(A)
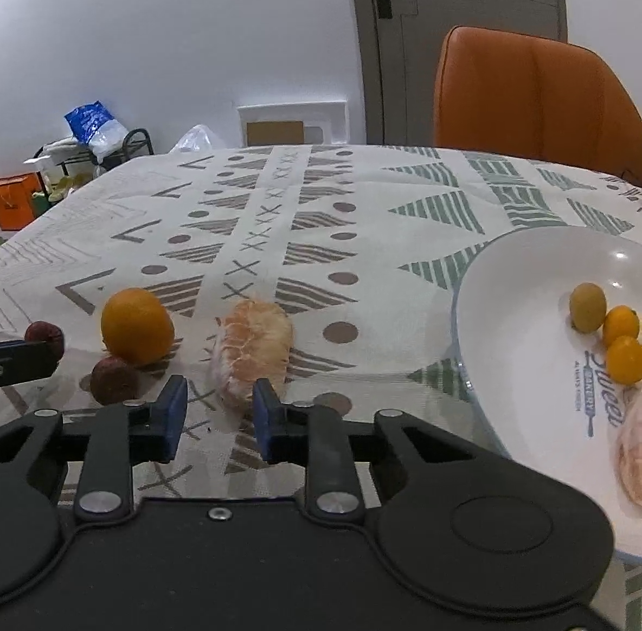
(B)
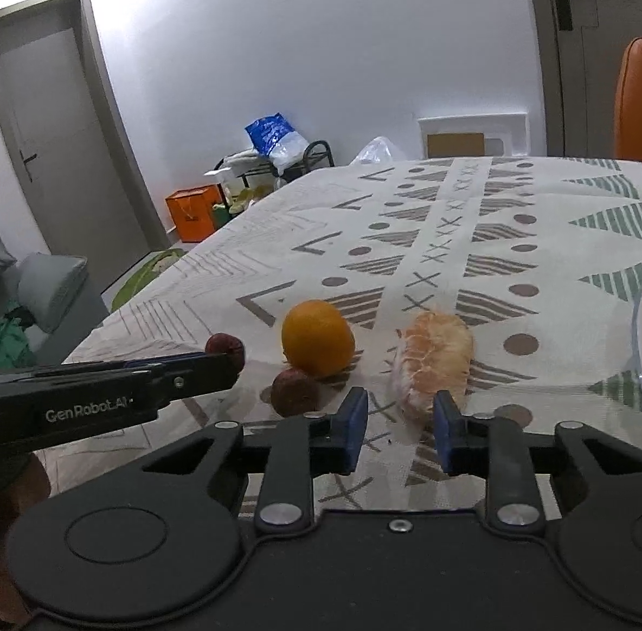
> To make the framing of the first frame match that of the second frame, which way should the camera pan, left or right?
Left.
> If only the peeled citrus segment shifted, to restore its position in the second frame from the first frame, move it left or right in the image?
Right.
